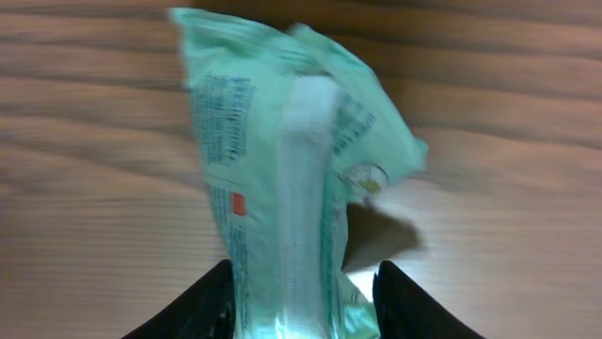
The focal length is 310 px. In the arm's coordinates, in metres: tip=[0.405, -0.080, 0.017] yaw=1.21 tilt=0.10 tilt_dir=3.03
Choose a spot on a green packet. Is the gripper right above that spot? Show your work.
Green packet: pixel (308, 144)
Spot straight below the gripper: (300, 278)
Gap right in the picture ≈ 0.001 m
Gap up in the picture ≈ 0.042 m
Picture right, in the arm's axes = (cos(yaw), sin(yaw)) = (cos(1.21), sin(1.21)) = (0.353, 0.936)
Picture up, in the arm's axes = (-sin(yaw), cos(yaw)) = (-0.936, 0.353)
Move = gap right × picture right + gap up × picture up = 0.001 × (0.353, 0.936) + 0.042 × (-0.936, 0.353) = (-0.039, 0.016) m
Goal = tip + move = (0.405, -0.080) + (-0.039, 0.016) = (0.366, -0.064) m
Length of the move = √((-0.039)² + 0.016²) = 0.042 m
Lined up (within 0.02 m)? 0.042 ≥ 0.02, so no
